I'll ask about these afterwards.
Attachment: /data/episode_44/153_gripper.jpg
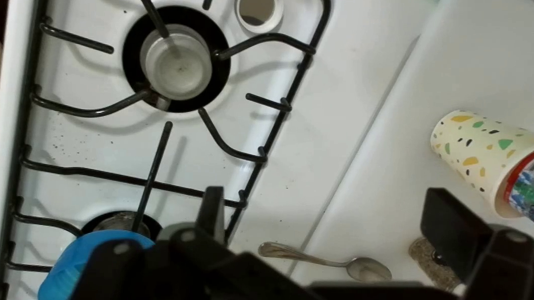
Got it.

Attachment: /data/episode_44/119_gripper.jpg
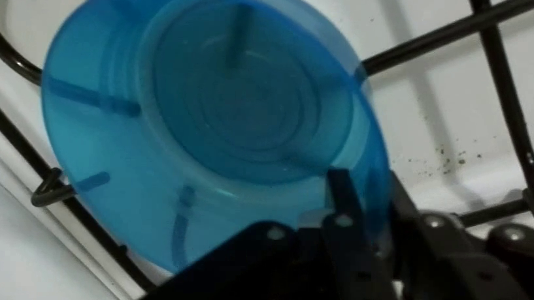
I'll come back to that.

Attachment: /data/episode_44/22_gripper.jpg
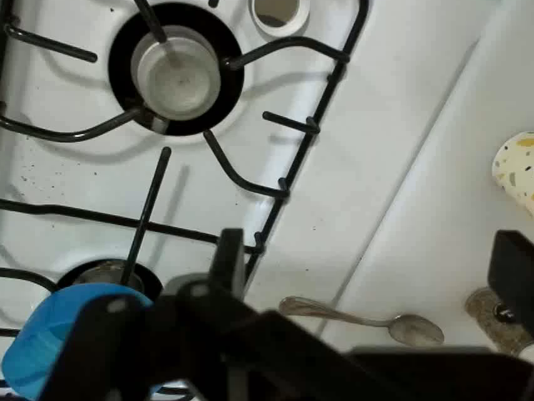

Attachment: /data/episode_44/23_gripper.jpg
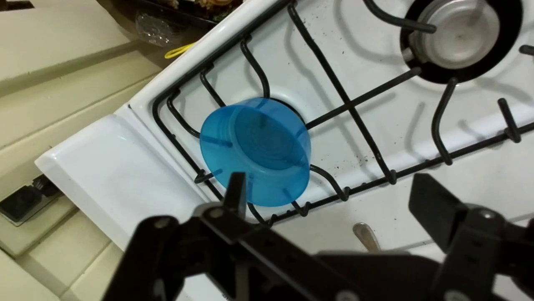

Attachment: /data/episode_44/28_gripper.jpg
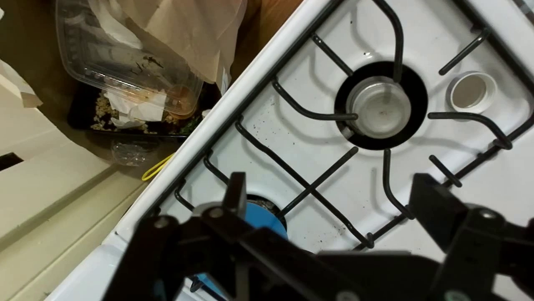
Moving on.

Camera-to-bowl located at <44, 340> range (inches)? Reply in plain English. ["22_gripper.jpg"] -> Looking through the camera, the bowl located at <44, 340> is about 12.6 inches away.
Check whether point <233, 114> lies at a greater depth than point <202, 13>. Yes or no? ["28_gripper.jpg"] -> No.
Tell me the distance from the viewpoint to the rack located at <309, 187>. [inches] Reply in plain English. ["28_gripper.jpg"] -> The photo places the rack located at <309, 187> at a depth of 13.3 inches.
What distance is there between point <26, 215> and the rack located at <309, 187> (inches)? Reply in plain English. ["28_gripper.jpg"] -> Point <26, 215> and the rack located at <309, 187> sit about 16.3 inches from each other.
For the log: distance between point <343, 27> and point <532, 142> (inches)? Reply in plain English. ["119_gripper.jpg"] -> The vector from point <343, 27> to point <532, 142> has a length of 4.5 inches.
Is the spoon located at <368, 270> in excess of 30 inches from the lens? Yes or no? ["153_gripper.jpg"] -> No.
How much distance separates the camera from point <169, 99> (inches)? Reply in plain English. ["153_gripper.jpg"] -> The distance between the lens and point <169, 99> is 14.5 inches.
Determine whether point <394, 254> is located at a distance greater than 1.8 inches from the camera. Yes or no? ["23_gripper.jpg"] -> Yes.
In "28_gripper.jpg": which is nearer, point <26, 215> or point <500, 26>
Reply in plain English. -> Of point <26, 215> and point <500, 26>, the shallower in depth is point <500, 26>.
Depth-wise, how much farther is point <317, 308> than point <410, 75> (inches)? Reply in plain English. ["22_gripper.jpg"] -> The offset in depth of point <317, 308> relative to point <410, 75> is 3.8 inches.
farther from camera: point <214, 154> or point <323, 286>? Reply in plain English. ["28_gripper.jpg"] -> Looking at point <214, 154> and point <323, 286>, the one further back is point <214, 154>.
